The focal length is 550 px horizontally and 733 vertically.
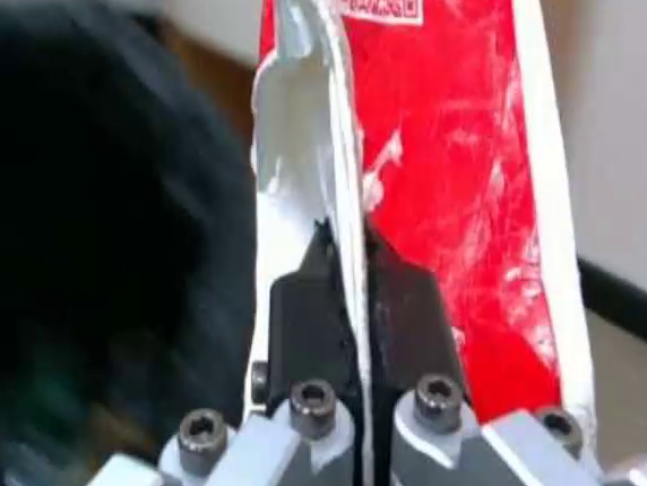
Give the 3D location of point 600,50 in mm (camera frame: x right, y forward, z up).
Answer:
(311, 645, 163)

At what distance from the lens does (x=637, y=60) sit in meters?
0.646

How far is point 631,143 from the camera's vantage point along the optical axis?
68.0 centimetres

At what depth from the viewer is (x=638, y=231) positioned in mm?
711

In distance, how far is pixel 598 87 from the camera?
0.673 m

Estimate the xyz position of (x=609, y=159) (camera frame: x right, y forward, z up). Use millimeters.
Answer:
(353, 706, 78)

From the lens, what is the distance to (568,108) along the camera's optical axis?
63.7 cm

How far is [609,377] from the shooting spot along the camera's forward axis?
699mm

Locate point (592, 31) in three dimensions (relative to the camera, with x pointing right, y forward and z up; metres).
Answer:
(0.288, 0.615, 0.171)

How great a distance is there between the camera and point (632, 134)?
2.223 feet

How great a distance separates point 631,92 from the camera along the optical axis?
66.1 centimetres

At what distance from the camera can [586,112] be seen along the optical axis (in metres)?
0.672
